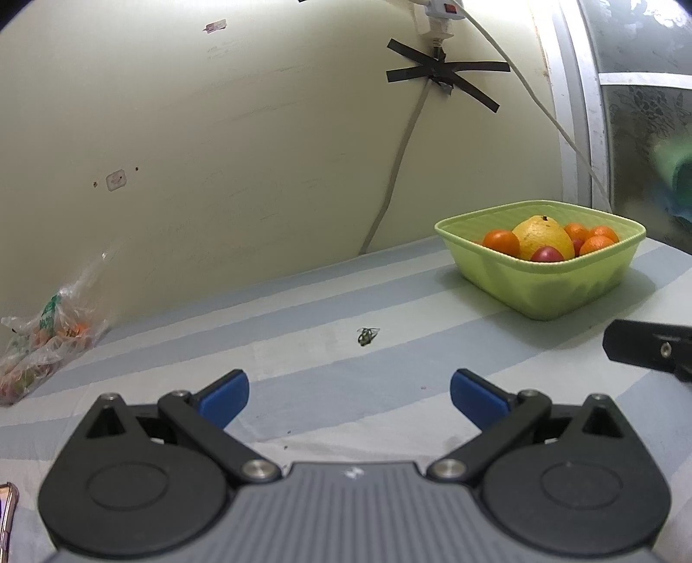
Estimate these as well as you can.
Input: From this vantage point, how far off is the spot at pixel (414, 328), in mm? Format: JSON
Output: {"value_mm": 255}
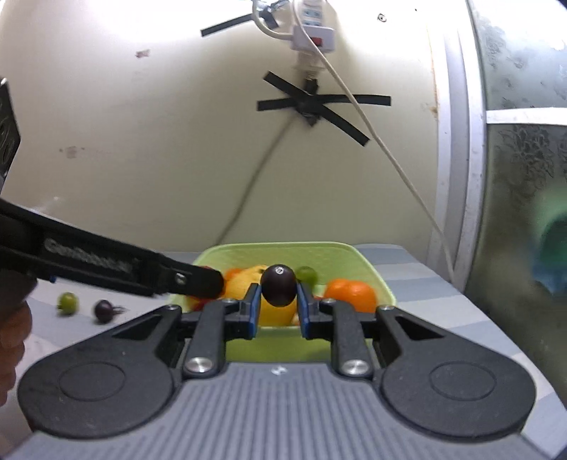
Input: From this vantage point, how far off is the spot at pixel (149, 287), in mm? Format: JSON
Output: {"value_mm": 93}
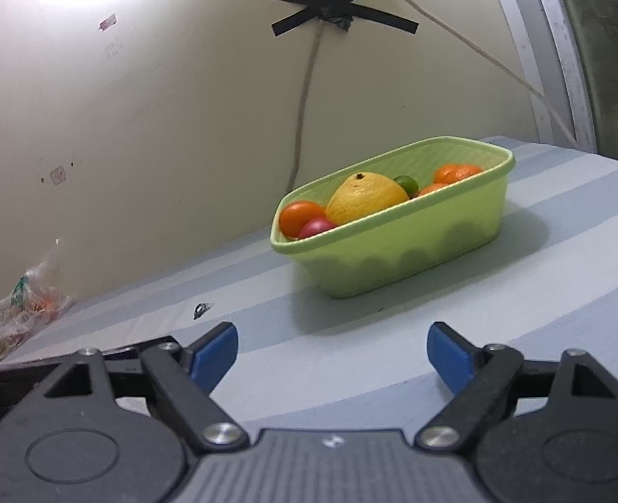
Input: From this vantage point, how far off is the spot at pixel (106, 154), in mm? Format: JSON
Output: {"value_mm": 502}
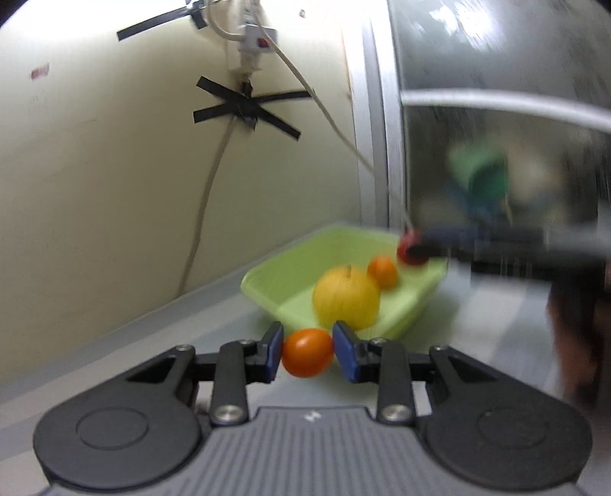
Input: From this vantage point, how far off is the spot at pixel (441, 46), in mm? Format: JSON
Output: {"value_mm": 375}
